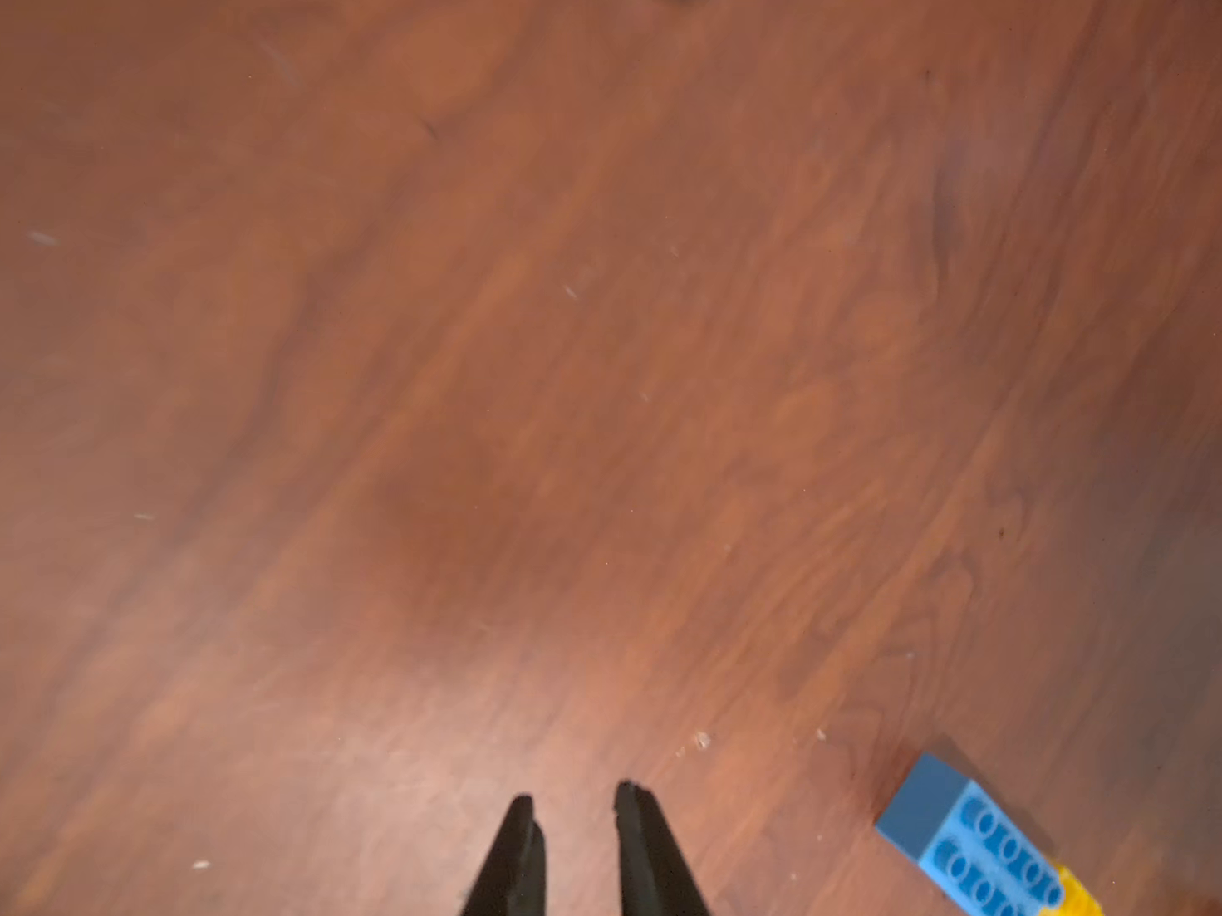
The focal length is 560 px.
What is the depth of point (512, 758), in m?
0.15
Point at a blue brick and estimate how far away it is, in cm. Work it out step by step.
Pixel: (944, 822)
Edge pixels: (942, 888), (1008, 818)
Size in pixels = sqrt((1008 - 942)^2 + (888 - 818)^2) = 96 px
True size ≈ 3.1 cm
Distance from the camera = focal length * true size / size in pixels = 560 * 3.1 / 96 = 18.1 cm
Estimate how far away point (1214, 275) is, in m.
0.22
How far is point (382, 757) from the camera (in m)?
0.14
